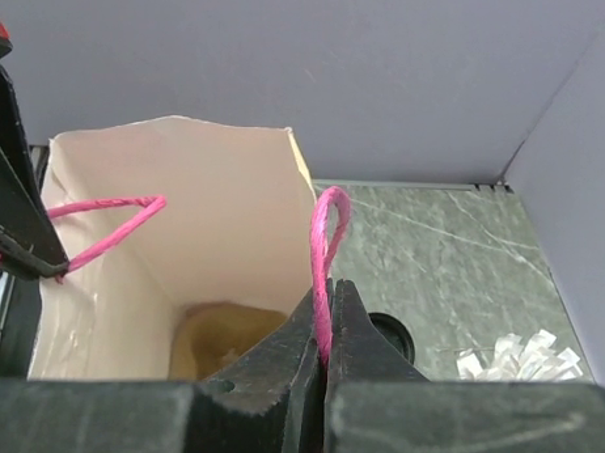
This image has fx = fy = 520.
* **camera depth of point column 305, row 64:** 26.2 inches
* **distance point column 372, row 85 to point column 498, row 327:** 15.0 inches
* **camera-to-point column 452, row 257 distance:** 30.0 inches
